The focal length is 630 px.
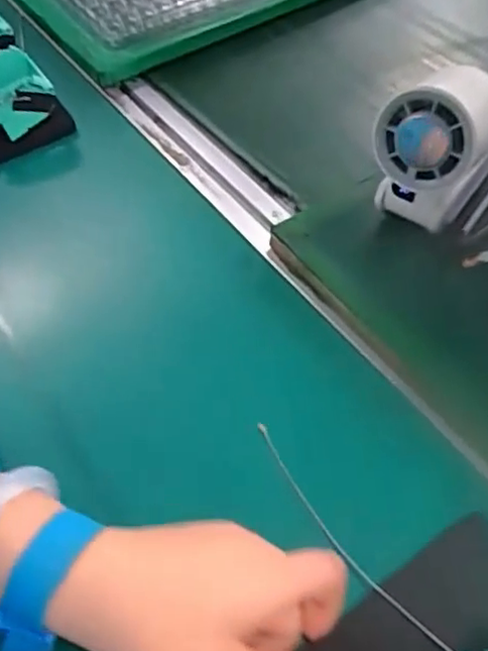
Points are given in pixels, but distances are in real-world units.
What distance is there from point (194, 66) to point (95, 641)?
51.1 cm

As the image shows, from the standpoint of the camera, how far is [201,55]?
609 mm

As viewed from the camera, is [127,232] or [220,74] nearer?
[127,232]

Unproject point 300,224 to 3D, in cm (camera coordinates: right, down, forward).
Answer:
(3.9, -7.0, 43.8)

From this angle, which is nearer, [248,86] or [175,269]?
[175,269]

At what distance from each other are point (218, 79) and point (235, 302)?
271mm

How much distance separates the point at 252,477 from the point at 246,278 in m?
0.140

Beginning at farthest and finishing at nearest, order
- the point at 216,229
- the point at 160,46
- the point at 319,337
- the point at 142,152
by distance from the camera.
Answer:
1. the point at 160,46
2. the point at 142,152
3. the point at 216,229
4. the point at 319,337

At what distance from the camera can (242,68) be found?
0.616 meters

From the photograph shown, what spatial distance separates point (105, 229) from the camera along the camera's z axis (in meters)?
0.490

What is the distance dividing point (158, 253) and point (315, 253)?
12.4 cm

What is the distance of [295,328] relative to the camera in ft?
1.402

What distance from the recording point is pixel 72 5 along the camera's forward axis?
2.034ft

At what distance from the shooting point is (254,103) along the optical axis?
2.019 ft

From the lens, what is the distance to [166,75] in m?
0.587

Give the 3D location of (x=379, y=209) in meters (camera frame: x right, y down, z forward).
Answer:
(0.091, -0.078, 0.426)

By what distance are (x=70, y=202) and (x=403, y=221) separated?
10.18 inches

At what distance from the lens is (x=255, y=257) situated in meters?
0.443

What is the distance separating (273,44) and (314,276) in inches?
12.78

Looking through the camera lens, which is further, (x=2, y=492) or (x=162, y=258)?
(x=162, y=258)

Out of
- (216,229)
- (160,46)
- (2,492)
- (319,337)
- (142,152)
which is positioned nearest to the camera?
(2,492)

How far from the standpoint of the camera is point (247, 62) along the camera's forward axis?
2.026ft

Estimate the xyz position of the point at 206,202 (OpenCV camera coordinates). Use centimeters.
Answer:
(-2.9, -9.3, 47.6)
